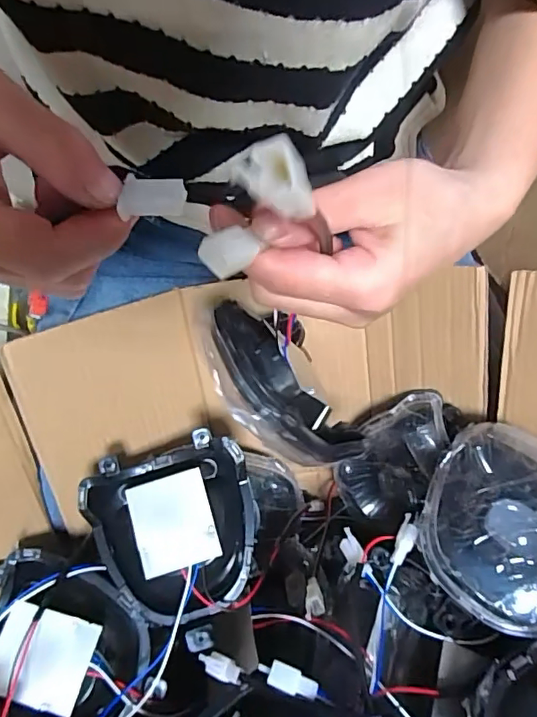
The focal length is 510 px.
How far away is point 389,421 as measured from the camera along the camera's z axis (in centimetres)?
44.4

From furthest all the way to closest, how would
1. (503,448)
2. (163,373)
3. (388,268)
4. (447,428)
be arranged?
(163,373) → (447,428) → (503,448) → (388,268)

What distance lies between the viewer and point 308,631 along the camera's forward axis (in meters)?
0.36

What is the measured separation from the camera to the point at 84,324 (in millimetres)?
434

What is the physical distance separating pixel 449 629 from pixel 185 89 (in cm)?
37.0

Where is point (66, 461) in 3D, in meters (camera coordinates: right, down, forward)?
(-0.175, 0.090, 0.443)

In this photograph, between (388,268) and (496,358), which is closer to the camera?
(388,268)

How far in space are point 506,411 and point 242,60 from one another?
331 millimetres

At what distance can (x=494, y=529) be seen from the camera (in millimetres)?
352

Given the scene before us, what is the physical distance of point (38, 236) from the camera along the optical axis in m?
0.15

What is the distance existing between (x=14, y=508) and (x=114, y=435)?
3.87 inches

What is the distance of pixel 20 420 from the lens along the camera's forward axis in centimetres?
40.9

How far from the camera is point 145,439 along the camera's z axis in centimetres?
48.4

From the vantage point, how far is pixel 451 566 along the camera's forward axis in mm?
340

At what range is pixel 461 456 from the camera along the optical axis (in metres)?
0.38

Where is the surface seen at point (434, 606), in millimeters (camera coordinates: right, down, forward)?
(116, 174, 360)

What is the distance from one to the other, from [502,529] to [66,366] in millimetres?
358

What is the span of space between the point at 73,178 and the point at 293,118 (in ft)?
0.46

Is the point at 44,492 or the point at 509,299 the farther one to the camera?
the point at 44,492

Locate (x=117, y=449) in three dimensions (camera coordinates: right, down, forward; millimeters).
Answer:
(-139, 84, 470)

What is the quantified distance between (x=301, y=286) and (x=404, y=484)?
1.071 feet

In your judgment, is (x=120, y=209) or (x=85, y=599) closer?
(x=120, y=209)

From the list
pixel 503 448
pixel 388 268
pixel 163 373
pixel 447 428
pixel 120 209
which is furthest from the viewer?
pixel 163 373
